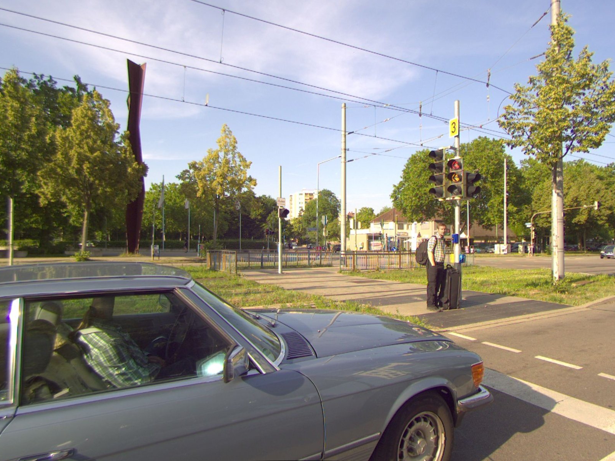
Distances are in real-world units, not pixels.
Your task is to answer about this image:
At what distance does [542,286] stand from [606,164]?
80.5 meters

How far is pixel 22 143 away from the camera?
12508 millimetres

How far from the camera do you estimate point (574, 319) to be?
690cm

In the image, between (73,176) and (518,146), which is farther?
(73,176)

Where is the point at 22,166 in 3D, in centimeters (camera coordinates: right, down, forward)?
(-946, -205, 1240)

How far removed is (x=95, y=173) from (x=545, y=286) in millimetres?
25351

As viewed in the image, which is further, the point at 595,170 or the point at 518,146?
the point at 595,170

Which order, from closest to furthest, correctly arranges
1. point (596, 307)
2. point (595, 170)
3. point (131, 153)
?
point (596, 307) → point (131, 153) → point (595, 170)

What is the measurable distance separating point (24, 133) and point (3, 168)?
1632mm

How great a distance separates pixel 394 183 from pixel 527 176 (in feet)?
98.8

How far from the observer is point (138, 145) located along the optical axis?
36277 millimetres

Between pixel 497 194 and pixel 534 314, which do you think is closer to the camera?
pixel 534 314

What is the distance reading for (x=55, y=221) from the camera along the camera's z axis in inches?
1309

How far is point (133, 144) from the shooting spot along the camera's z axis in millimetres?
36152

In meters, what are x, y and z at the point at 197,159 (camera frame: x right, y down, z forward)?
(-9.05, -5.61, 30.89)

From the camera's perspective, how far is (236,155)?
3264 centimetres

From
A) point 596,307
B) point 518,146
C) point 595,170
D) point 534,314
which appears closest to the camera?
point 534,314

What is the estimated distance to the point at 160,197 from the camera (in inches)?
2010

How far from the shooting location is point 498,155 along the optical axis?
51.7 metres

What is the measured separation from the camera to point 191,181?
101 ft

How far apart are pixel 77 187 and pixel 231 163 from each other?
11963mm

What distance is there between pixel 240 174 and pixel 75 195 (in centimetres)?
1273

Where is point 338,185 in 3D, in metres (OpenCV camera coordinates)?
(1.79, -2.48, 21.98)
